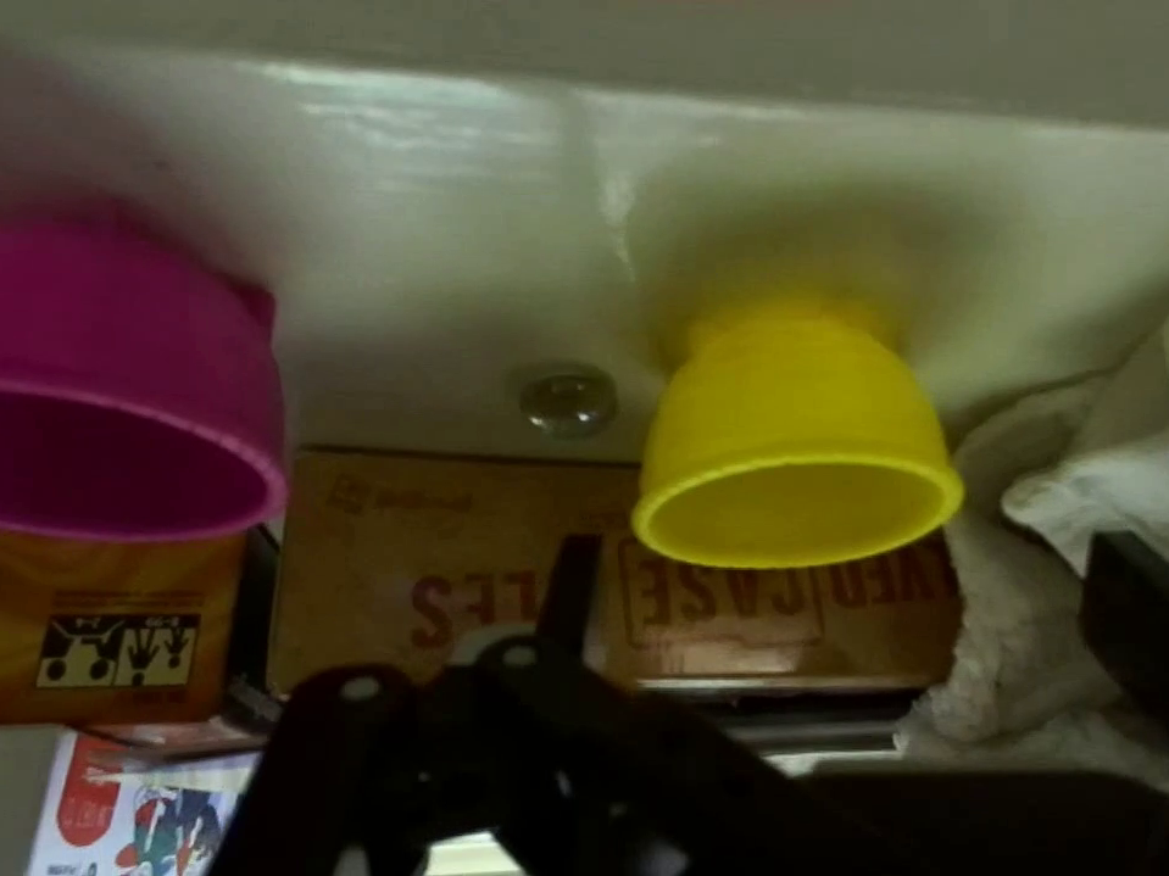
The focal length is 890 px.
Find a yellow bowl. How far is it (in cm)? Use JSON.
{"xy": [857, 485], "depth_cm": 17.7}
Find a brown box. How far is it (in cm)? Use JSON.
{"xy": [424, 534], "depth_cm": 18.7}
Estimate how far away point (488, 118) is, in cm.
11.7
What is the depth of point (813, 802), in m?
0.080
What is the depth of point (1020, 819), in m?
0.088
